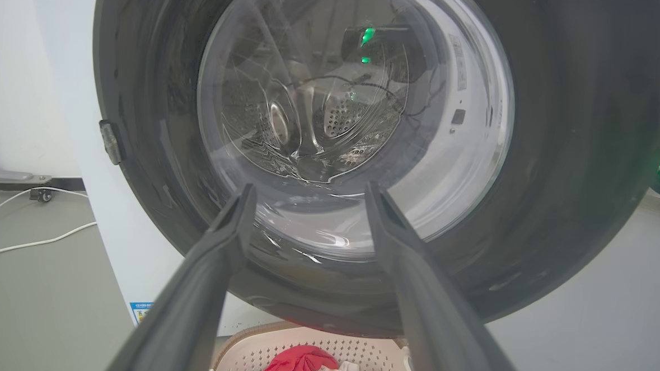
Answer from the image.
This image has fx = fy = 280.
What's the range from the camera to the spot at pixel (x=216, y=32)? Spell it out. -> twenty-nine centimetres
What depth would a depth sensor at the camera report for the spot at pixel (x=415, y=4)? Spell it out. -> thirty-one centimetres
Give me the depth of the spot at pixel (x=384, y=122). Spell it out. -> forty-one centimetres
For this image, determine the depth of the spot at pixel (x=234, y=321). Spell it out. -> fifty-one centimetres
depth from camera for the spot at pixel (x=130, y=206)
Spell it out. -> thirty-five centimetres
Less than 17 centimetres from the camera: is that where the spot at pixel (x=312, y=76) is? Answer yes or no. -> no
